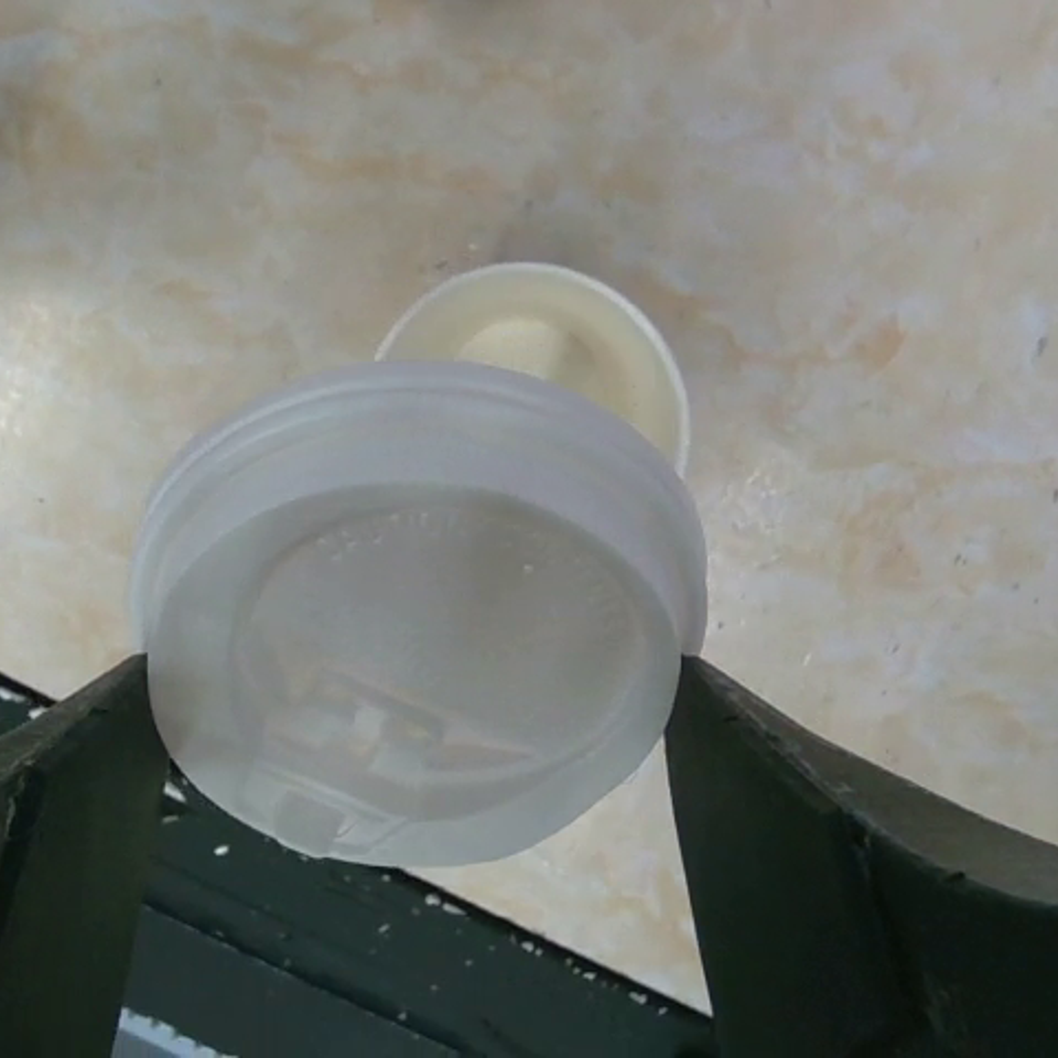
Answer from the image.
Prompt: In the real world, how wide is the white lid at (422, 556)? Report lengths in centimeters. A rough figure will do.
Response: 8

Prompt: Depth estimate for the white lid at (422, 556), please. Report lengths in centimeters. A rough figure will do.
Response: 13

